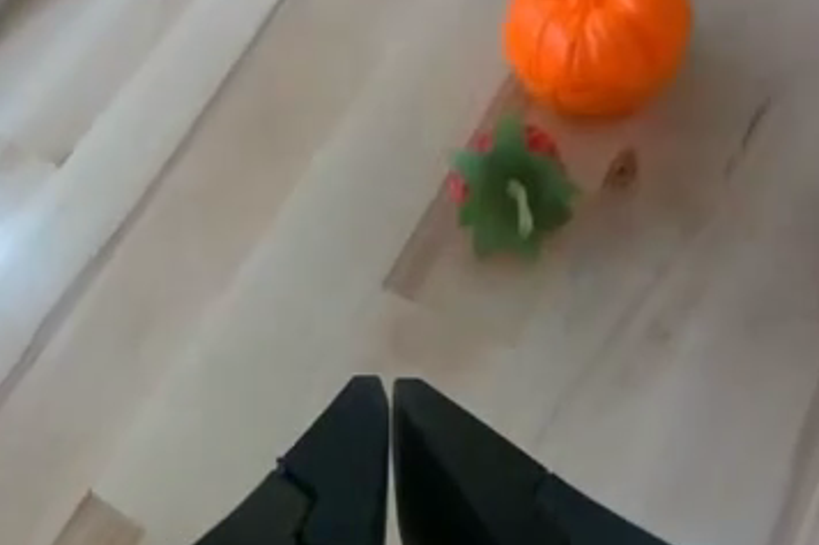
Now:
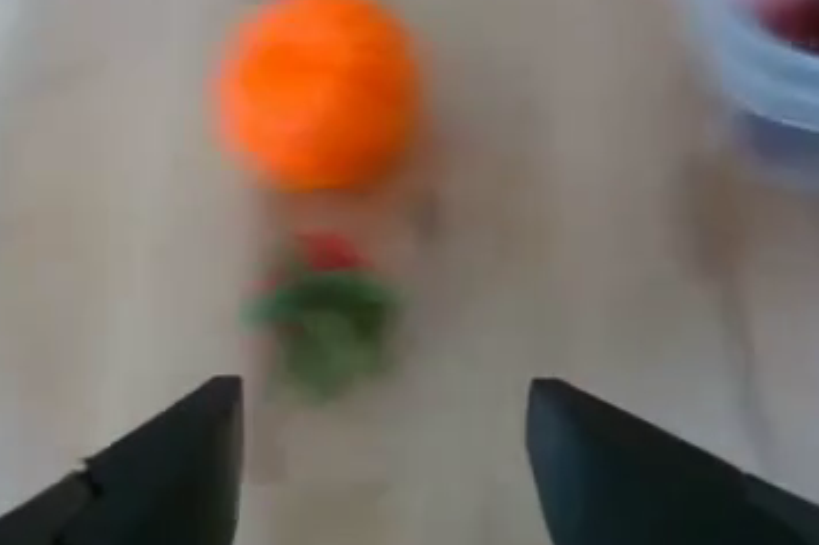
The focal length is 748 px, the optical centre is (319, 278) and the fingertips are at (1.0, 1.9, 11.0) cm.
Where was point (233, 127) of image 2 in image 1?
[507, 22]
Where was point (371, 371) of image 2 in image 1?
[525, 252]
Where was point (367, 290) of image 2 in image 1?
[554, 189]
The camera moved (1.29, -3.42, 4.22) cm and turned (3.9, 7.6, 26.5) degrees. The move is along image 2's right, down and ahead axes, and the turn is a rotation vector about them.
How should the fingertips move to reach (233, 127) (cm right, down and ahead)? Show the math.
In image 1: (507, 22)
Lens distortion: small
With the camera's turn undone = (507, 22) rotated by (-3.9, -7.6, -26.5) degrees = (288, 47)
Shift in y = 47 − 127 = -80 px
Pixels from centre = 47 − 278 = -231 px
Depth = (focal length × move down − pixels from centre × move ahead) ÷ shift = (748 × (-3.42) − (-231) × 4.22) ÷ (-80) = (-2558.16 − (-974.82)) ÷ (-80) = -1583.34 ÷ (-80) = 19.8 cm
Right of the camera = (x − centre x) × depth ÷ focal length = (233 − 319) × 19.8 ÷ 748 = -2.3 cm
Down from the camera = (y − centre y) × depth ÷ focal length = (127 − 278) × 19.8 ÷ 748 = -4.0 cm
Offset = (right, down, depth) − fingertips = (-2.3, -4.0, 19.8) − (1.0, 1.9, 11.0) = (-3.3, -5.9, 8.8) cm
Would closing now pinch that exact spot? no
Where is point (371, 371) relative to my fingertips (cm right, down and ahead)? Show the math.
In image 1: (525, 252)
Lens distortion: small
With the camera's turn undone = (525, 252) rotated by (-3.9, -7.6, -26.5) degrees = (404, 237)
Shift in y = 237 − 371 = -134 px
Pixels from centre = 237 − 278 = -41 px
Depth = (focal length × move down − pixels from centre × move ahead) ÷ shift = (748 × (-3.42) − (-41) × 4.22) ÷ (-134) = (-2558.16 − (-173.02)) ÷ (-134) = -2385.14 ÷ (-134) = 17.8 cm
Right of the camera = (x − centre x) × depth ÷ focal length = (371 − 319) × 17.8 ÷ 748 = 1.2 cm
Down from the camera = (y − centre y) × depth ÷ focal length = (371 − 278) × 17.8 ÷ 748 = 2.2 cm
Offset = (right, down, depth) − fingertips = (1.2, 2.2, 17.8) − (1.0, 1.9, 11.0) = (0.2, 0.3, 6.8) cm
Would closing now pinch that exact spot? no
